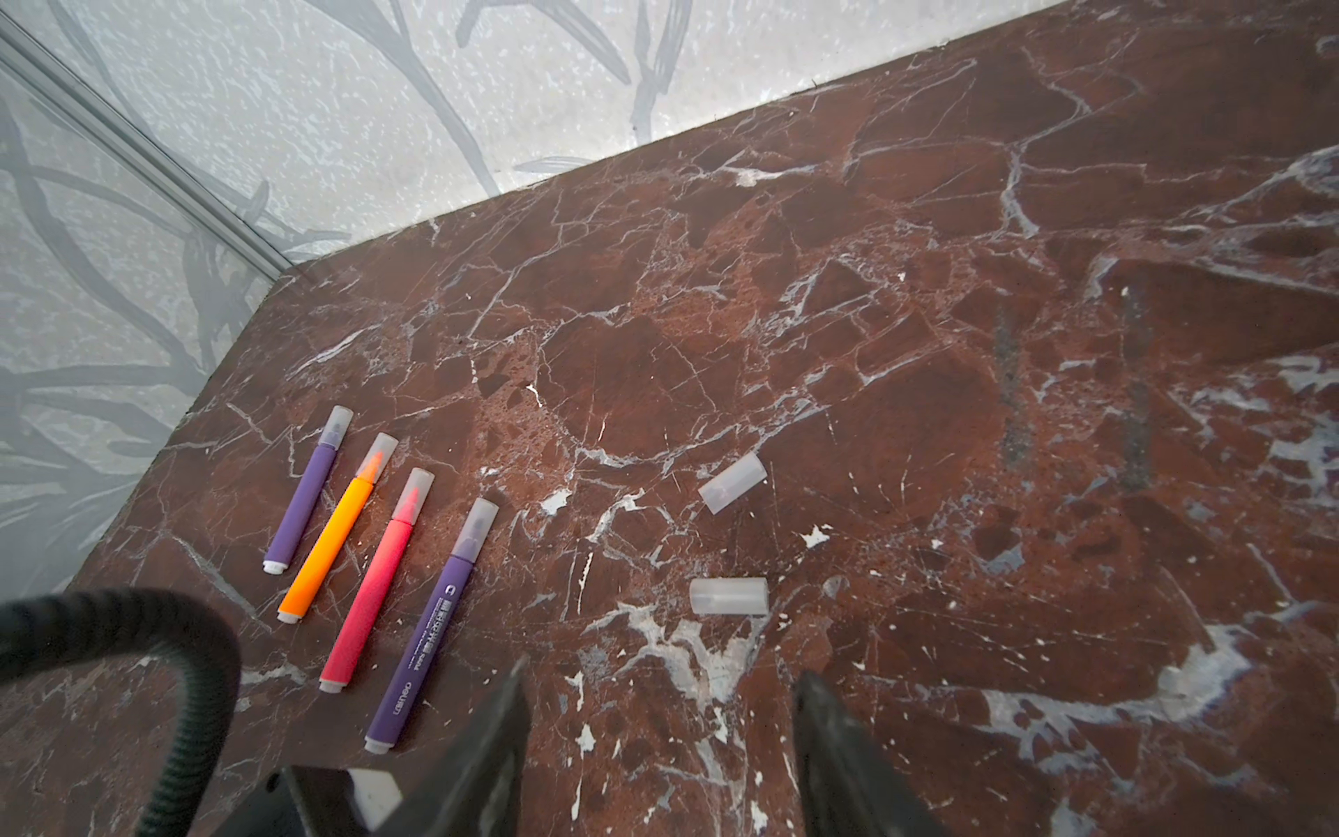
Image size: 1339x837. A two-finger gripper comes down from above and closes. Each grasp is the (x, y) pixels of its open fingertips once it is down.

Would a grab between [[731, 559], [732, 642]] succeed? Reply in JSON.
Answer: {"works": true}

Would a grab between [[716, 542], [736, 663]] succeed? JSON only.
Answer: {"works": true}

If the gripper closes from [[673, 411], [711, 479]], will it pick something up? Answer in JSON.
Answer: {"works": false, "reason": "misses"}

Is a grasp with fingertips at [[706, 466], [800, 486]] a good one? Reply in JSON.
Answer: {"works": false, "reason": "slips"}

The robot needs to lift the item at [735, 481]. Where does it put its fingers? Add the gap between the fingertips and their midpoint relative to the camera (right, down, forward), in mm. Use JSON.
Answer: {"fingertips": [[675, 518], [794, 451]], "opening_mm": 73, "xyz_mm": [44, 33, 258]}

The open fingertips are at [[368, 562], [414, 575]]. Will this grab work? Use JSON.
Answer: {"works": true}

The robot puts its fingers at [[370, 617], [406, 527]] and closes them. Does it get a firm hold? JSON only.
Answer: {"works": false, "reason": "too_narrow"}

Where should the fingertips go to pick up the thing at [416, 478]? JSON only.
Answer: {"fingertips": [[357, 574], [422, 566]]}

